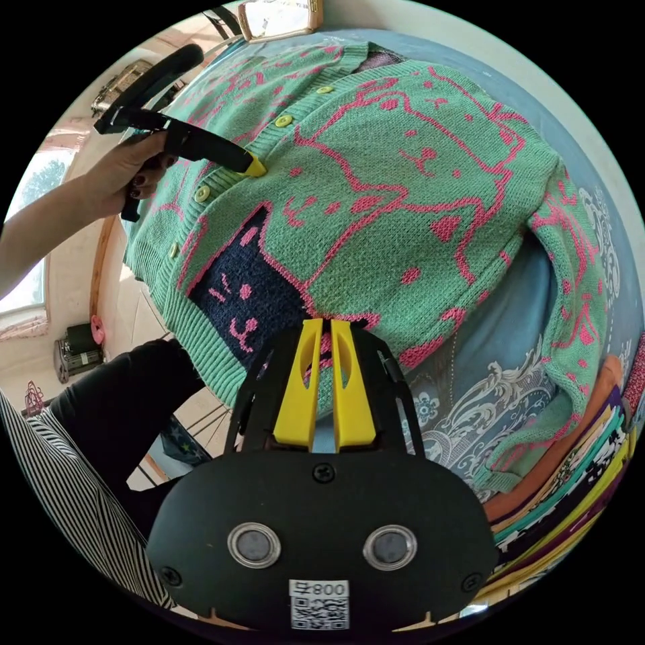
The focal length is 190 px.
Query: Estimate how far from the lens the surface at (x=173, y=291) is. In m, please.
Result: 0.202 m
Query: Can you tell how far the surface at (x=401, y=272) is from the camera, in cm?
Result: 15.4 cm
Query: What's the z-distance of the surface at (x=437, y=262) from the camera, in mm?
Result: 145 mm
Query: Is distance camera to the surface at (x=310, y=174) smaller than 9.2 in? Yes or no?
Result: yes
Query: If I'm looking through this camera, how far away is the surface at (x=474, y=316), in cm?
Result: 16.1 cm
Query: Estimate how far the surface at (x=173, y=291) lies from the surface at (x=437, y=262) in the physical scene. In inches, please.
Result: 12.2 in
